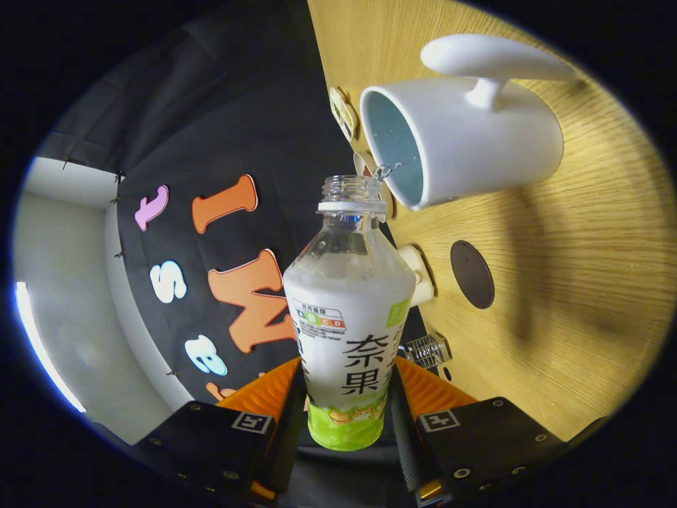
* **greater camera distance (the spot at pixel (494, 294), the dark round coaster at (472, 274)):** the dark round coaster at (472, 274)
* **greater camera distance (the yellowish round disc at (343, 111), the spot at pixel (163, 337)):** the spot at pixel (163, 337)
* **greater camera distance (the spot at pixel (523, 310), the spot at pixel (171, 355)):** the spot at pixel (171, 355)
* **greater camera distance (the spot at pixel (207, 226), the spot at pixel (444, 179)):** the spot at pixel (207, 226)
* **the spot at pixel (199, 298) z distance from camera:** 30.5 inches
